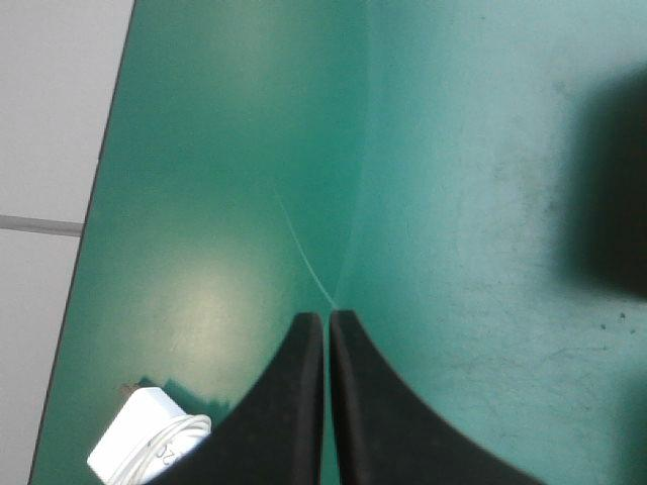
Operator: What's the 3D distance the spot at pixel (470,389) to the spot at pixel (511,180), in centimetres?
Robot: 13.3
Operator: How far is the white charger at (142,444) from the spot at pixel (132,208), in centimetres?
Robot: 15.6
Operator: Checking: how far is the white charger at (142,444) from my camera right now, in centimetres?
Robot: 30.4
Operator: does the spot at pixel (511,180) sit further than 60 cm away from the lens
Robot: No.
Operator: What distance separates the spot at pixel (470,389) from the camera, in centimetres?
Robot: 30.8
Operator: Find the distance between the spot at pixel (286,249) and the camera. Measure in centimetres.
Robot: 33.8
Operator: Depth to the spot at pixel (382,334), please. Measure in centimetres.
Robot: 32.1
